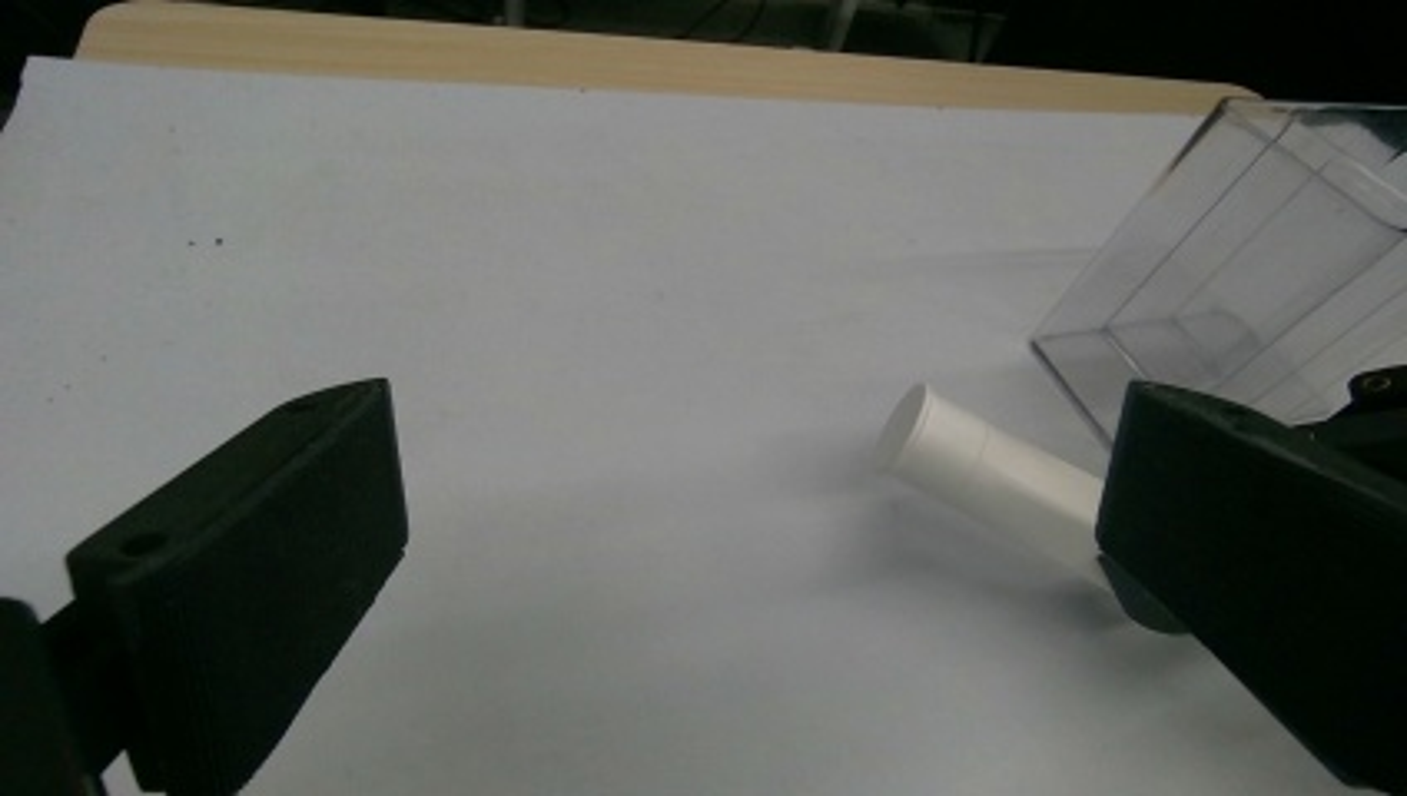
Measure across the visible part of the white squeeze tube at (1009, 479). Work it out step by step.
Physical span ~ 2.3 cm
Edge pixels: (987, 522), (1027, 446)
Apparent span = sqrt((1027 - 987)**2 + (522 - 446)**2) = 86 px
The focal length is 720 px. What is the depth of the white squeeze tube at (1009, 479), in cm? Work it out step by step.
Distance = focal length * physical span / apparent span = 720 * 2.3 / 86 = 19.3 cm
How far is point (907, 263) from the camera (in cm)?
29.7
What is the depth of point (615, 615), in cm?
17.7
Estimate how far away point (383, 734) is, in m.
0.149
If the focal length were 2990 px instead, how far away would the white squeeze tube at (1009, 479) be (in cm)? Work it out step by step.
Distance = focal length * physical span / apparent span = 2990 * 2.3 / 86 = 80.0 cm
